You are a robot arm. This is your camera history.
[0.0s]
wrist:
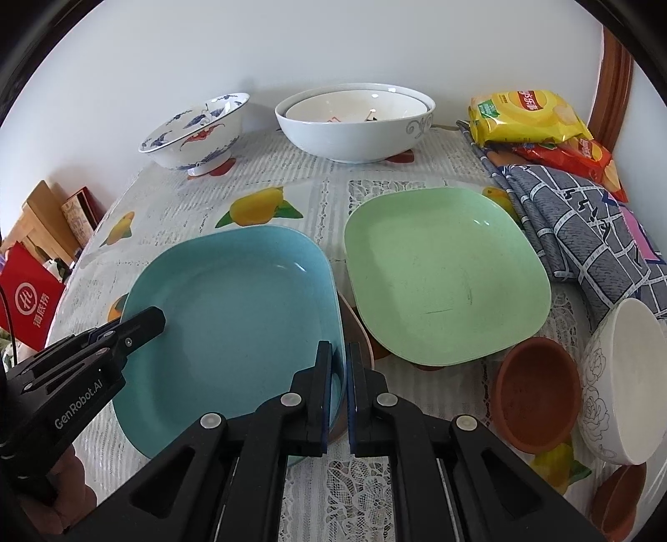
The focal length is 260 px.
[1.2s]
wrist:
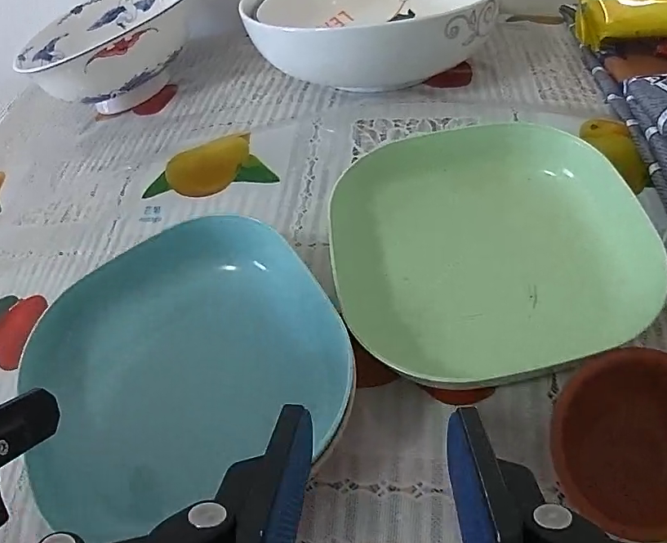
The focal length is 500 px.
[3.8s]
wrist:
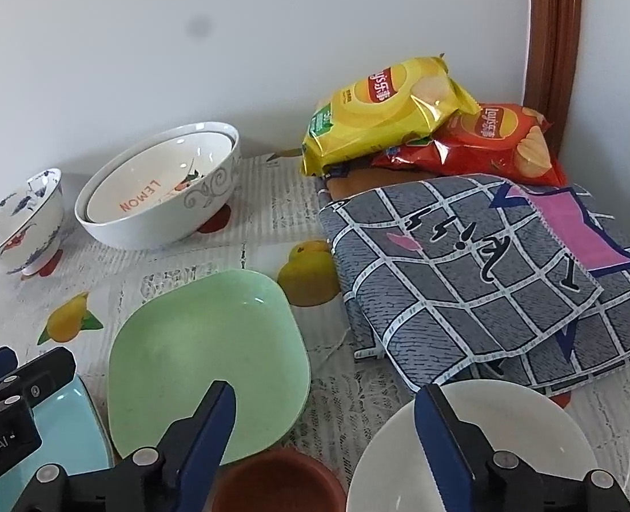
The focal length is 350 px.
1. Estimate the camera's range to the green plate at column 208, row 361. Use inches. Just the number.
9.5
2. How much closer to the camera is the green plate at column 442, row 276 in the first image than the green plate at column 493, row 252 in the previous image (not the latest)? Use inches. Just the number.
1.9
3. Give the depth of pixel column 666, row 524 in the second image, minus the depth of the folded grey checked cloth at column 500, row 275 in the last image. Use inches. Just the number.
-4.2
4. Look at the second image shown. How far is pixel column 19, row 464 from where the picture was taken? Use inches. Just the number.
8.1
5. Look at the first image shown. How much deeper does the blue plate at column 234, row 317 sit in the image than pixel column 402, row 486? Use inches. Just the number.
4.6
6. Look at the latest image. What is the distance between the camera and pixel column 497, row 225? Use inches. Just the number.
9.7
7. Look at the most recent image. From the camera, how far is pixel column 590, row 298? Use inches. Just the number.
7.6
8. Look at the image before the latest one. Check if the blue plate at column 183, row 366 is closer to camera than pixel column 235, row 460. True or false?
False
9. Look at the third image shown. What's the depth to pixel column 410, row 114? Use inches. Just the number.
11.9
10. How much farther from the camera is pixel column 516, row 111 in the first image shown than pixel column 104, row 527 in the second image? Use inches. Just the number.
2.3
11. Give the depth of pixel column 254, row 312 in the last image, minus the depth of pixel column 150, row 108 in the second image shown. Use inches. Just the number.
-5.4
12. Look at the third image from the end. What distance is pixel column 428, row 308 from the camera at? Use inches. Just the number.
6.8
